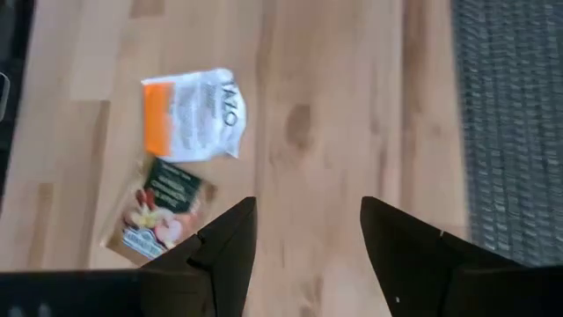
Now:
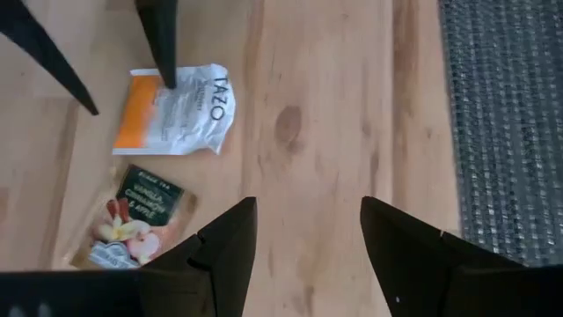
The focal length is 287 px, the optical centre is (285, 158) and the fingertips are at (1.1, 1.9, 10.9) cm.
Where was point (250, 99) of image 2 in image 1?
[262, 98]
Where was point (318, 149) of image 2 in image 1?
[328, 146]
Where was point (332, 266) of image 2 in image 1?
[341, 257]
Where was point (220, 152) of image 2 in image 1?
[237, 155]
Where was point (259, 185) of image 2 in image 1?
[272, 179]
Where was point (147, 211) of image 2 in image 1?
[171, 200]
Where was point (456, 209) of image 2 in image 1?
[464, 205]
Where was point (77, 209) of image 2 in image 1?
[111, 197]
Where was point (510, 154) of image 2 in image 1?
[522, 150]
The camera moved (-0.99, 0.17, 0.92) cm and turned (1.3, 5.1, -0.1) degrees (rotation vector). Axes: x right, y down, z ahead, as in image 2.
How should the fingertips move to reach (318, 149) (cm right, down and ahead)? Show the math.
Match in image 1: (328, 146)
Lens distortion: small
Without the rotation = (328, 146) rotated by (-1.3, -5.1, 0.1) degrees = (302, 153)
Parallax in x = 302 − 318 = -16 px
Pixels from centre = 302 − 285 = 17 px
Depth = (focal length × move right − pixels from centre × move ahead) / parallax = (287 × (-0.99) − 17 × 0.92) / (-16) = (-284.13 − 15.64) / (-16) = -299.77 / (-16) = 18.7 cm
Right of the camera = (x − centre x) × depth / focal length = (318 − 285) × 18.7 / 287 = 2.2 cm
Down from the camera = (y − centre y) × depth / focal length = (149 − 158) × 18.7 / 287 = -0.6 cm
From the fingertips = (right, down, depth) − fingertips = (2.2, -0.6, 18.7) − (1.1, 1.9, 10.9) = (1.1, -2.5, 7.8) cm
Between the fingers? no
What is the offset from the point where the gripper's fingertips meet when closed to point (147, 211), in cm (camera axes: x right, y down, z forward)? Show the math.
Match in image 1: (171, 200)
Lens distortion: small
Without the rotation = (171, 200) rotated by (-1.3, -5.1, 0.1) degrees = (140, 208)
Parallax in x = 140 − 147 = -7 px, too small to triangulate
Depth by eye ≈ 18.3 cm
Right of the camera = (x − centre x) × depth / focal length = (147 − 285) × 18.3 / 287 = -8.8 cm
Down from the camera = (y − centre y) × depth / focal length = (211 − 158) × 18.3 / 287 = 3.4 cm
From the fingertips = (right, down, depth) − fingertips = (-8.8, 3.4, 18.3) − (1.1, 1.9, 10.9) = (-9.9, 1.5, 7.4) cm
Between the fingers? no
